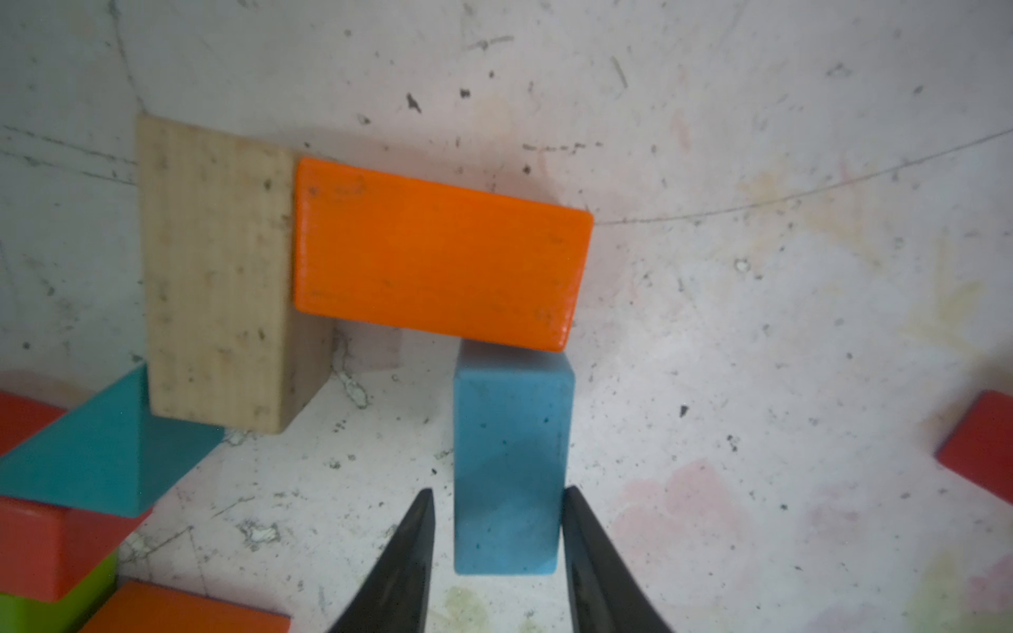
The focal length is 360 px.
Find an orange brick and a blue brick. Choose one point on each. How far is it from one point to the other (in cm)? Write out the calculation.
Orange brick: pixel (413, 253), depth: about 7.3 cm
Blue brick: pixel (512, 383), depth: about 8.2 cm
Gap across the image: about 3.4 cm
Depth gap = 8.2 - 7.3 = 0.9 cm
Total distance = sqrt(gap across the image^2 + depth gap^2) = sqrt(3.4^2 + 0.9^2) = 3.5 cm
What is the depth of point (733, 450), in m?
0.124
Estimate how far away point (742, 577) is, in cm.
14.0
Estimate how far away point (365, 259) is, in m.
0.073
